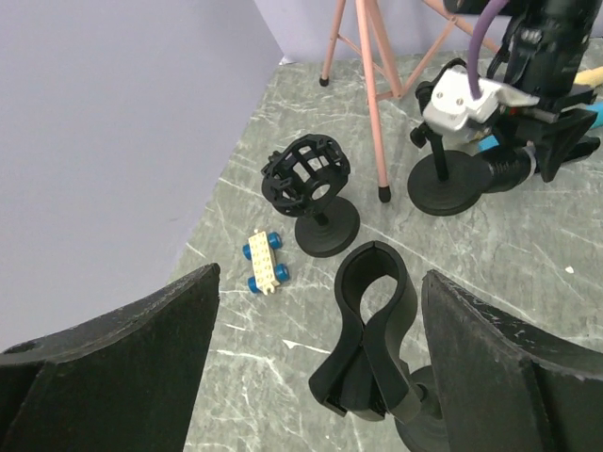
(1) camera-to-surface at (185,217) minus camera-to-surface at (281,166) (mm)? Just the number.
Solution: 303
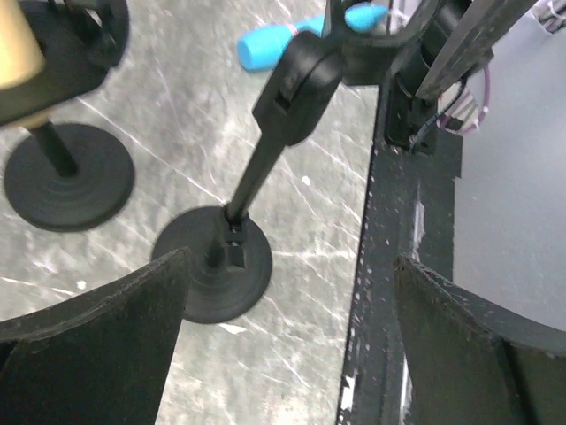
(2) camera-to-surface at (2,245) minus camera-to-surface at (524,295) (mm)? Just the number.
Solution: -100
